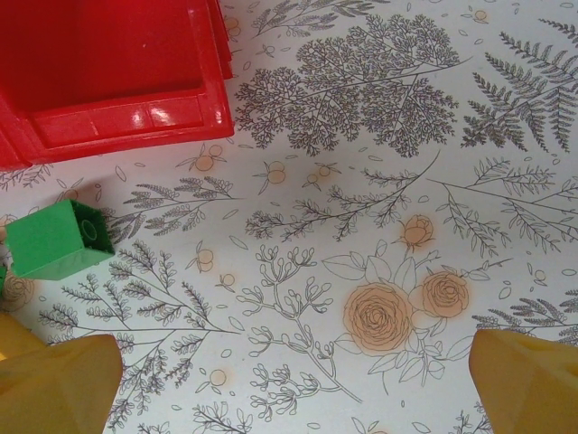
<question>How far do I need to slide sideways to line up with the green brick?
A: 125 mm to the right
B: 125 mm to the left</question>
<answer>B</answer>
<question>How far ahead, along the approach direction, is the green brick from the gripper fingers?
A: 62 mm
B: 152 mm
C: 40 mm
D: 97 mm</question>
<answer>D</answer>
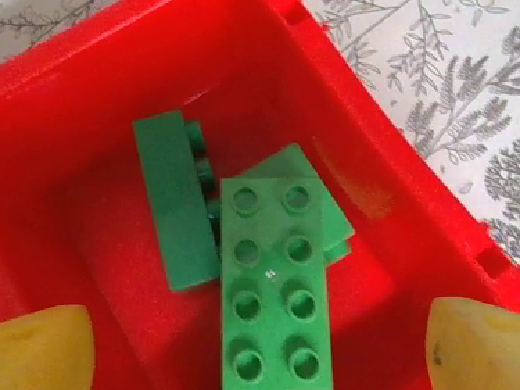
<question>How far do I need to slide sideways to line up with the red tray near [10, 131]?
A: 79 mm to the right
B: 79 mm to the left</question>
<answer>B</answer>
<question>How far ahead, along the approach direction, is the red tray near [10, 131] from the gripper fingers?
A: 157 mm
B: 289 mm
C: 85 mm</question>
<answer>C</answer>
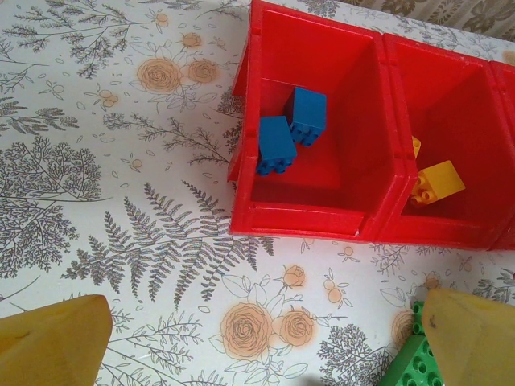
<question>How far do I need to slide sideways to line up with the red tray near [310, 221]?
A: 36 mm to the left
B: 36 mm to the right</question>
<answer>B</answer>
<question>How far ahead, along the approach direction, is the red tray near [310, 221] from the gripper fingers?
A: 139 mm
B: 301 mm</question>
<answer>A</answer>
